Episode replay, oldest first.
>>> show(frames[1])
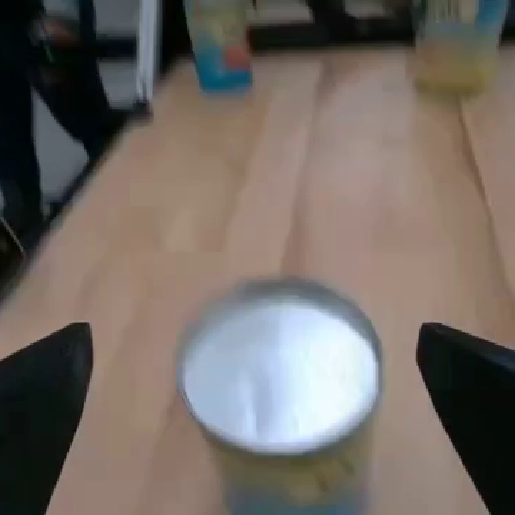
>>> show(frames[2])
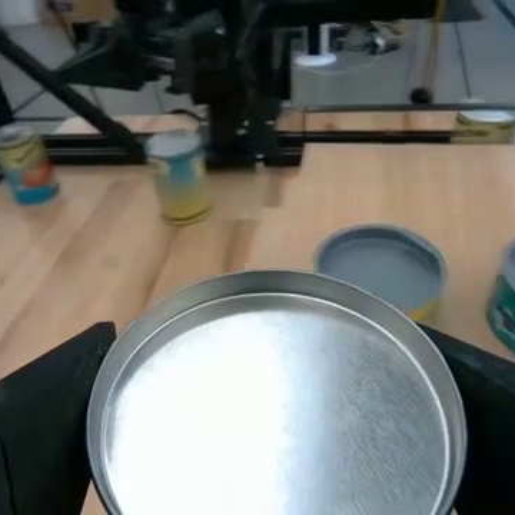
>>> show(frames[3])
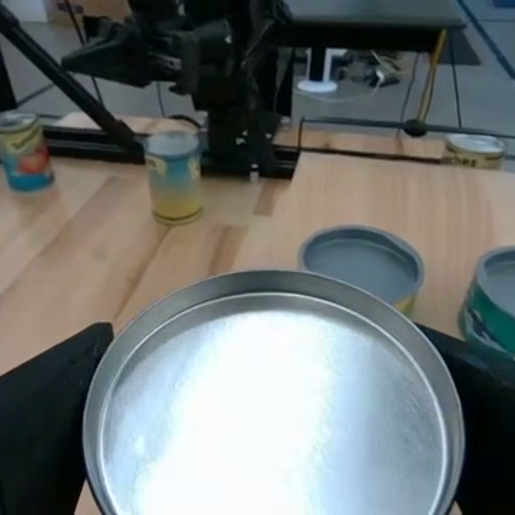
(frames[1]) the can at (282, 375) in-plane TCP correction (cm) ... 1.0 right and 3.3 down
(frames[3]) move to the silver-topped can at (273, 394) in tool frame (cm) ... 0.0 right, 0.1 down and 1.9 back
